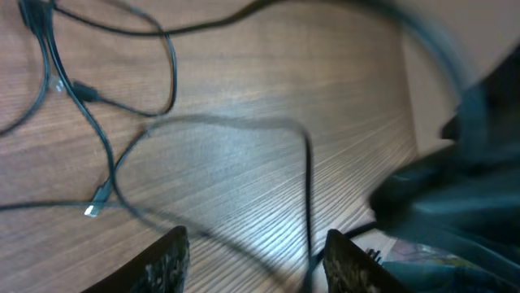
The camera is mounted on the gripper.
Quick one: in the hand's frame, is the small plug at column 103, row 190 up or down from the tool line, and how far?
5.3 centimeters down
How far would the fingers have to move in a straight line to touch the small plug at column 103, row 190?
17.2 centimeters
